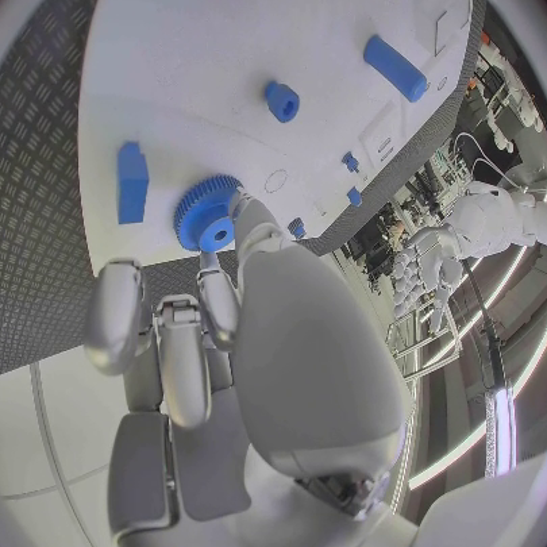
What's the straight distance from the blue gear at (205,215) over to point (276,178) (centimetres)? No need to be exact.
7
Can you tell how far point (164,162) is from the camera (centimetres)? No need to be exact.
8
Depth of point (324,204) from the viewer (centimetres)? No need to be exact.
27
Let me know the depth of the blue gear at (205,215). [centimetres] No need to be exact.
12
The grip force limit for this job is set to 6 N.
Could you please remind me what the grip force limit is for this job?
The grip force limit for this job is 6 N.
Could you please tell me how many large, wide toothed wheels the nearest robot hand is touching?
Just one.
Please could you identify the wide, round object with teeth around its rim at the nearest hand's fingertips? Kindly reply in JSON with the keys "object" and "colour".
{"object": "gear", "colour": "blue"}
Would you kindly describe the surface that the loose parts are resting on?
They are resting on a white board or panel with a dark, textured surface around it.
